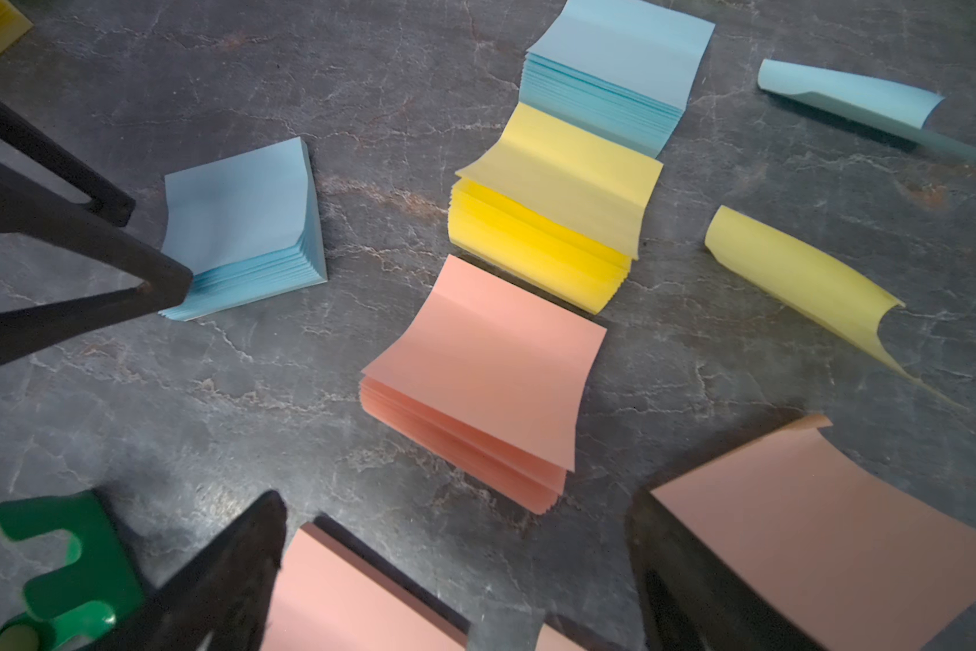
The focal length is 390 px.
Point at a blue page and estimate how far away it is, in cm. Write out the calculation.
Position in the image: (638, 45)
Edges: (557, 17), (697, 66)
Span in the image = sqrt((697 - 557)^2 + (66 - 17)^2) = 148 px
True span: about 7.5 cm
Depth = focal length * true span / span in the image = 390 * 7.5 / 148 = 19.8 cm
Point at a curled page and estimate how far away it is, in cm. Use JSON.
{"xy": [887, 105], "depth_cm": 18.5}
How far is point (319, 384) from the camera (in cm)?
18.0
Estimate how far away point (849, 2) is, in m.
0.212
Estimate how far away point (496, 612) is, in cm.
15.0
